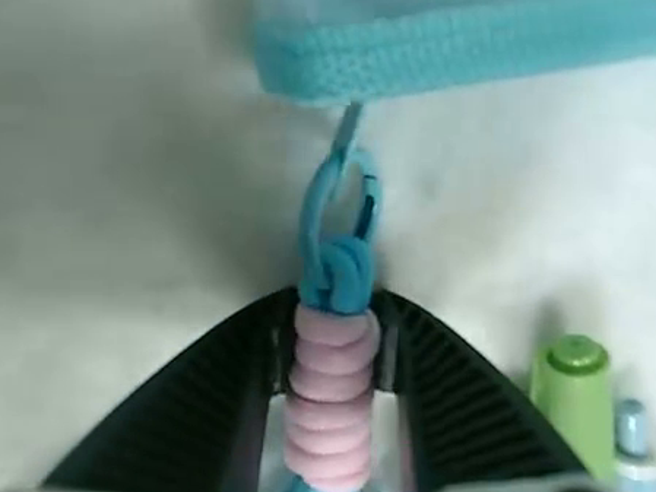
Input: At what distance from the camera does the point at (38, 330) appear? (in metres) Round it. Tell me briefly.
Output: The depth of the point at (38, 330) is 0.13 metres.
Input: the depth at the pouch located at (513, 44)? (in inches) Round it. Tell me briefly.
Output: In camera coordinates, the pouch located at (513, 44) has a depth of 4 inches.
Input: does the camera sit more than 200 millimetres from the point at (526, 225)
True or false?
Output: False.
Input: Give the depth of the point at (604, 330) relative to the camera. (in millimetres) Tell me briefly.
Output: The camera is separated from the point at (604, 330) by 135 millimetres.
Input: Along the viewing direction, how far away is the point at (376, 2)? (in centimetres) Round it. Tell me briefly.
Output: The point at (376, 2) lies at roughly 11 centimetres from the camera.
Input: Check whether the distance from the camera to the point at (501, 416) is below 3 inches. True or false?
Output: False.
